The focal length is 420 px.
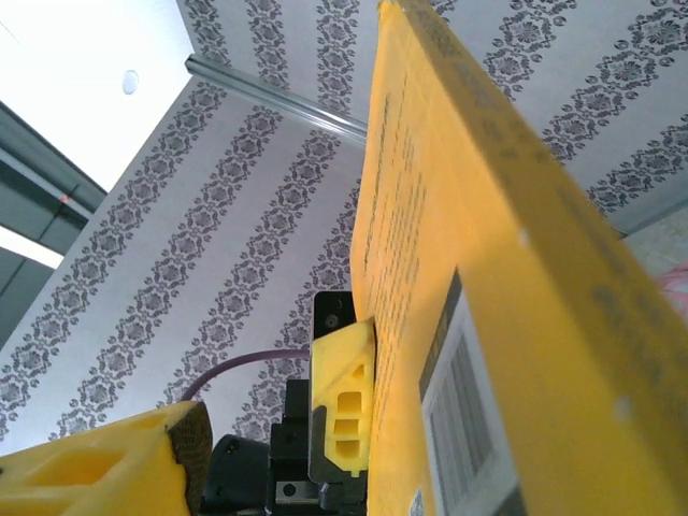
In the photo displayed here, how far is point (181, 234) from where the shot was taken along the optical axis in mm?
800

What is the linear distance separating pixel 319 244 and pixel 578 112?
482mm

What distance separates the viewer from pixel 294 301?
2.557 feet

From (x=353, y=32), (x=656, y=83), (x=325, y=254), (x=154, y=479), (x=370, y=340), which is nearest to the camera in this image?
(x=154, y=479)

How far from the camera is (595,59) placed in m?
0.545

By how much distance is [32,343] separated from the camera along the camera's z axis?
0.729 m

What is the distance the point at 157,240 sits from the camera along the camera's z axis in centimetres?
79.4

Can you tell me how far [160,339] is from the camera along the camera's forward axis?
74.5 centimetres

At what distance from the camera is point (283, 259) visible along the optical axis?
0.799 m

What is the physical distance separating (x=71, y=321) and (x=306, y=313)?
1.376 ft

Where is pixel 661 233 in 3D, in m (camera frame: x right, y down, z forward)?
(0.509, -0.039, 0.670)

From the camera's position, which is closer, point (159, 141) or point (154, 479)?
point (154, 479)

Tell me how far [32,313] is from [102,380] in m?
0.180

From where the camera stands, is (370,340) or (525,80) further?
(525,80)

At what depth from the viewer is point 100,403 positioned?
2.331ft

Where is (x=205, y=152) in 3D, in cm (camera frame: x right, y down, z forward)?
(-28.5, -21.5, 85.2)

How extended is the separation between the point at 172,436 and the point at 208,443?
0.79 inches
